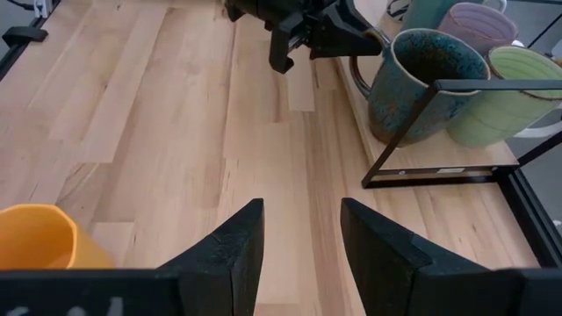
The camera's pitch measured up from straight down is 34°.
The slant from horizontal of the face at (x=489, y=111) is 76°.
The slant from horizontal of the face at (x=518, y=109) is 82°.
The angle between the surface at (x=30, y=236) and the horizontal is 84°.
